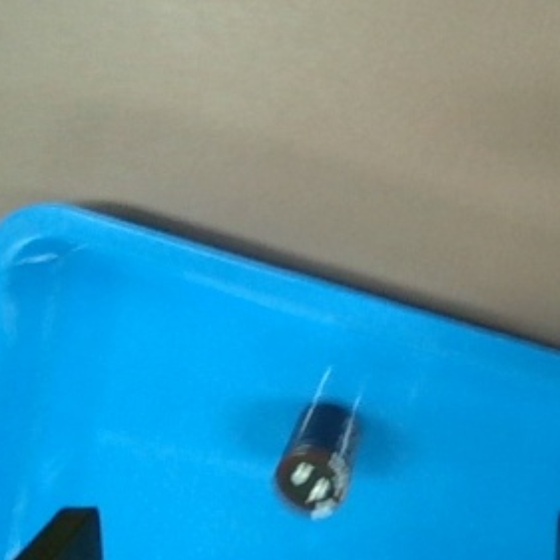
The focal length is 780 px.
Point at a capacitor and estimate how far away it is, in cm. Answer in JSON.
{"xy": [323, 455], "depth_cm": 30.3}
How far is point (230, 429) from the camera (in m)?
0.35
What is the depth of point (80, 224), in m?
0.31
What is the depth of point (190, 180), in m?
0.33
